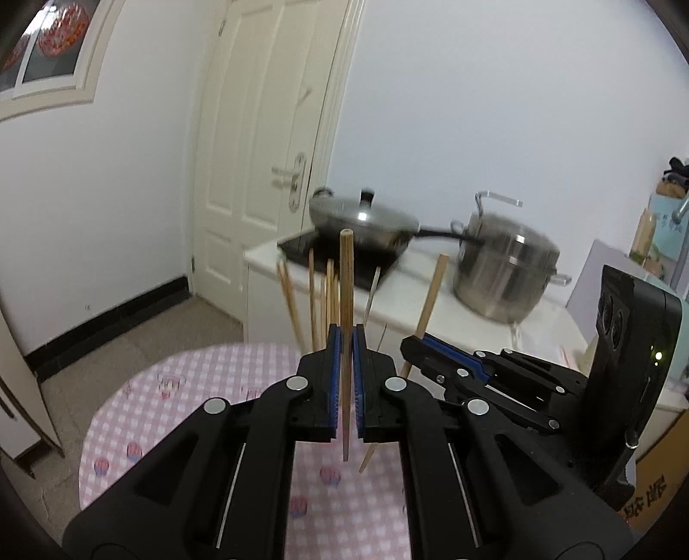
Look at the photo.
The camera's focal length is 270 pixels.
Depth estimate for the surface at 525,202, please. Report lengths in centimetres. 74.8cm
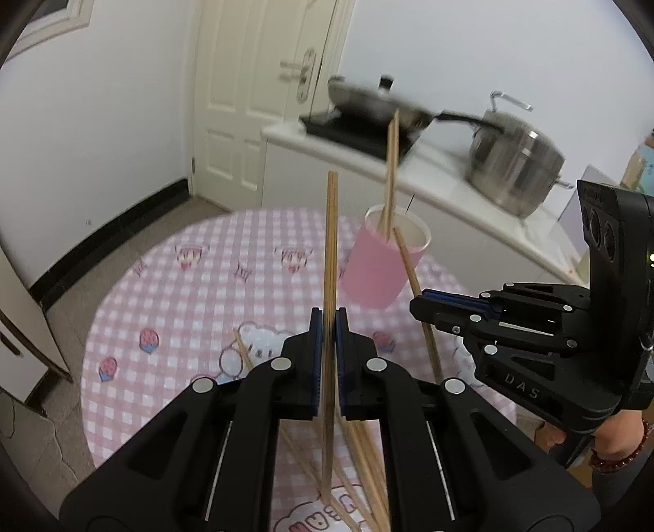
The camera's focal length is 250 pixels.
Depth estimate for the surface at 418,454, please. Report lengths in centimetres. 4.2cm
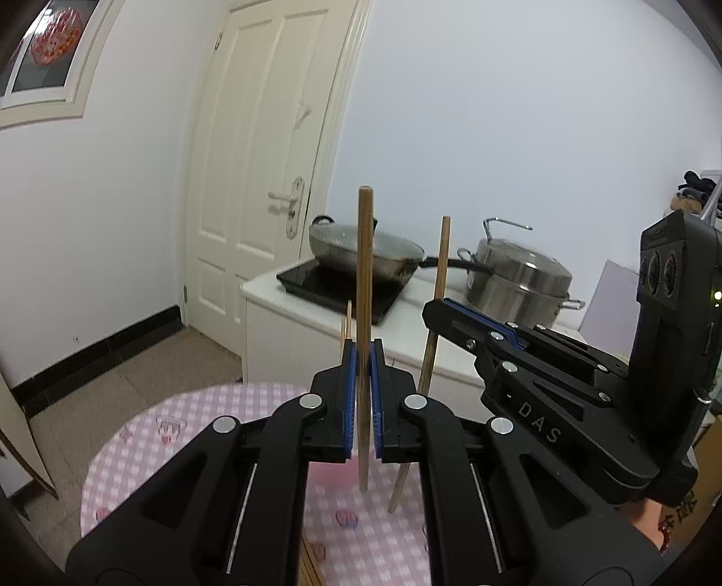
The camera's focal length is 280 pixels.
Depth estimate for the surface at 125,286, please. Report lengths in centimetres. 112.8cm
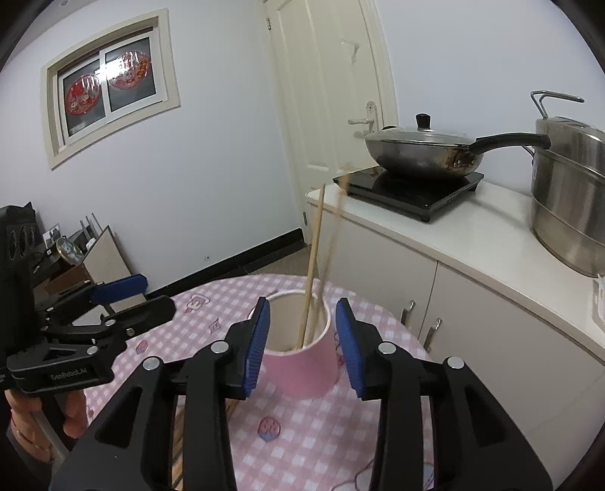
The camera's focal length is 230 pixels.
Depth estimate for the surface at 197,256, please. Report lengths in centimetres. 157.7cm
